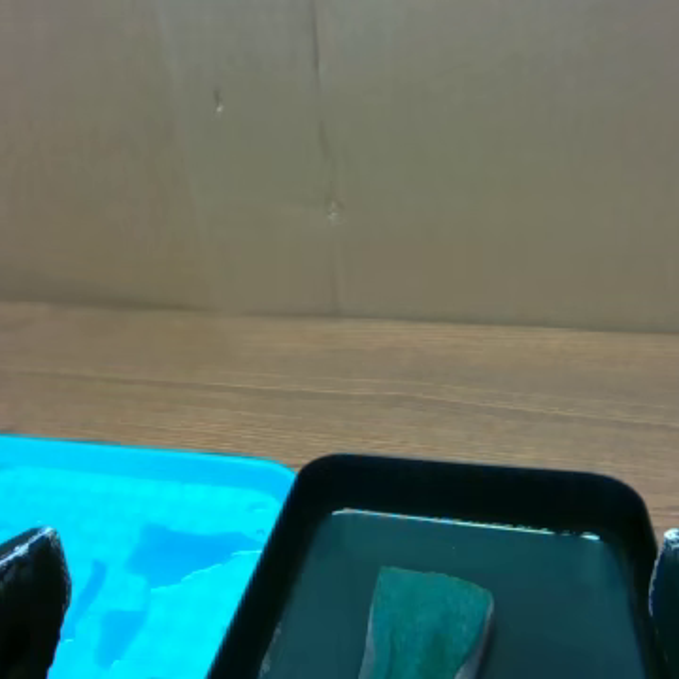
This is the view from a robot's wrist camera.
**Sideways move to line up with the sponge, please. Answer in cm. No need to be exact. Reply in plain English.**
It comes to 3 cm to the right.

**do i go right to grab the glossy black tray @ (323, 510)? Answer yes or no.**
no

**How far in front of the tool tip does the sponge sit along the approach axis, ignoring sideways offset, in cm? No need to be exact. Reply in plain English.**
Something like 12 cm.

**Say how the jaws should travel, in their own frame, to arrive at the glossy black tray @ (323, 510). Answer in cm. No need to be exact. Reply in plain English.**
Move 2 cm to the left, 17 cm down and 22 cm forward.

